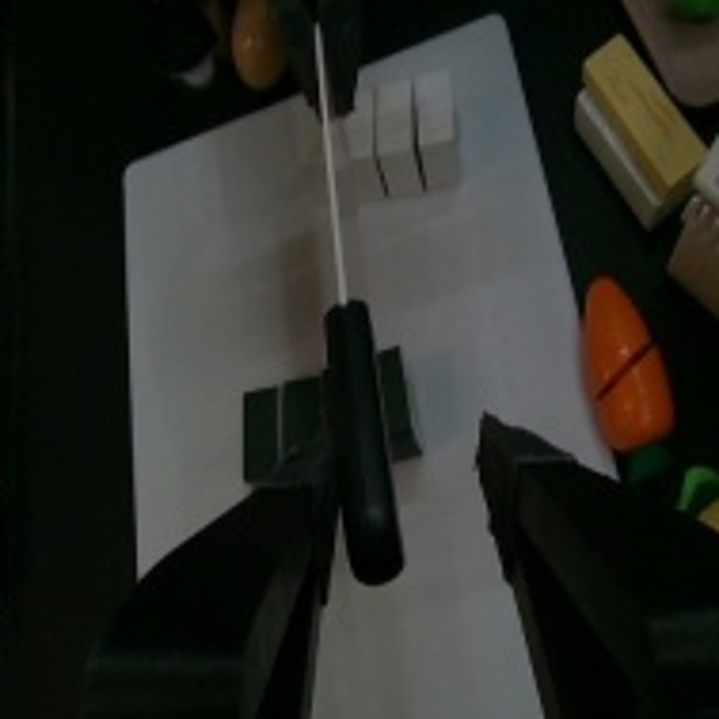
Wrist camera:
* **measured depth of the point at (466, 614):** 0.305 metres
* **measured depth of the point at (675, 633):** 0.070 metres
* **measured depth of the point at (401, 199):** 0.373 metres
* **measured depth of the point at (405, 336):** 0.350 metres
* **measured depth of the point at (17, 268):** 0.444 metres
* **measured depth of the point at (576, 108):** 0.345 metres
